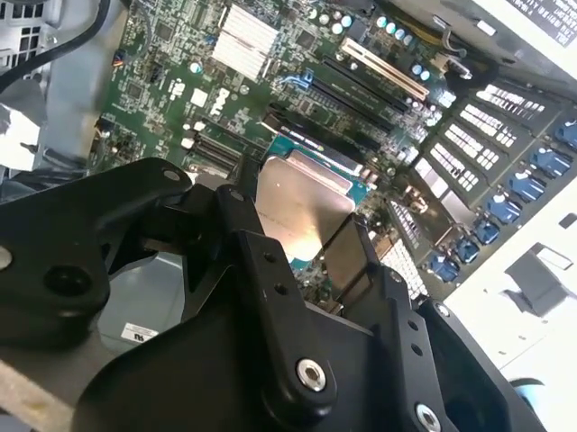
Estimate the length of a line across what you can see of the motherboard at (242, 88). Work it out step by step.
Real span ≈ 28.9 cm
Edges: (113, 64), (434, 125)
Span in pixels = √((434 − 113)² + (125 − 64)²) = 327 px
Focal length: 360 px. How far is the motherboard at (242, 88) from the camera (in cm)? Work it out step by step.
Depth = focal length × real span ÷ span in pixels = 360 × 28.9 ÷ 327 = 31.8 cm
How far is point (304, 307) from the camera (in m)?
0.078
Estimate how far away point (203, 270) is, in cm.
10.2
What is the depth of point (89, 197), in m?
0.081
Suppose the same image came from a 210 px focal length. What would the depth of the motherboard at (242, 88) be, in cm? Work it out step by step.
Depth = focal length × real span ÷ span in pixels = 210 × 28.9 ÷ 327 = 18.6 cm
